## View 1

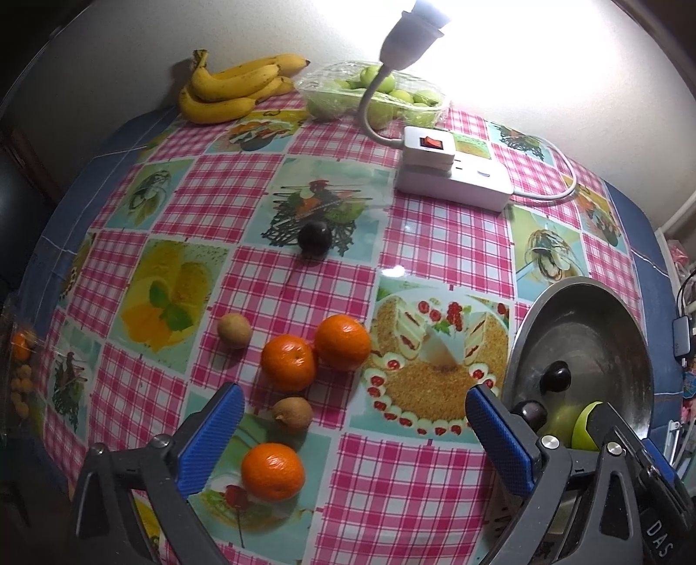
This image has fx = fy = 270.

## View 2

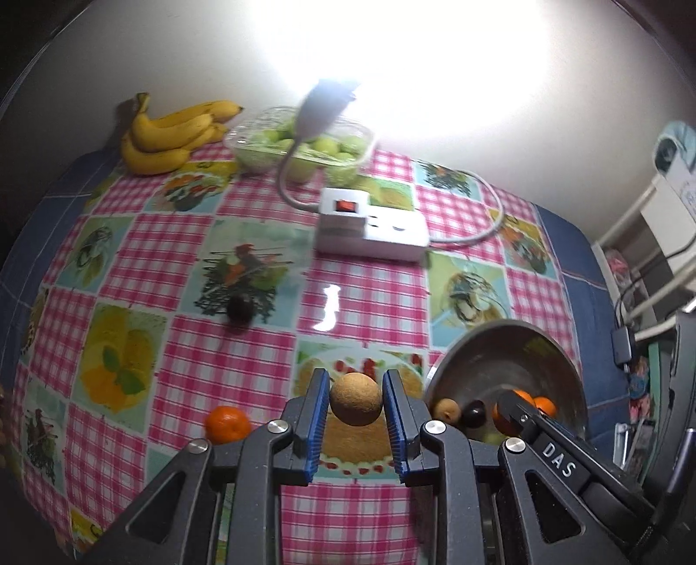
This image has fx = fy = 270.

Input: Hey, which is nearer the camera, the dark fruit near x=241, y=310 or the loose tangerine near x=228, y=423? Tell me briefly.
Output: Closer: the loose tangerine
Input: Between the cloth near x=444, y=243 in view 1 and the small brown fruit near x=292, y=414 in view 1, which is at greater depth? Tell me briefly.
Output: My answer is the cloth.
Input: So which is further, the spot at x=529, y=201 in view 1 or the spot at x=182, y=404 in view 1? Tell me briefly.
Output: The spot at x=529, y=201 in view 1 sits farther back.
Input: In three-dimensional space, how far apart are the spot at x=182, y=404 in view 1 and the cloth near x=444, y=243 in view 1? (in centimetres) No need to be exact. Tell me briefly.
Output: About 25 cm, straight-line.
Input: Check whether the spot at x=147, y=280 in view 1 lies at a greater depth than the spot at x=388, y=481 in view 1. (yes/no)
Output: yes
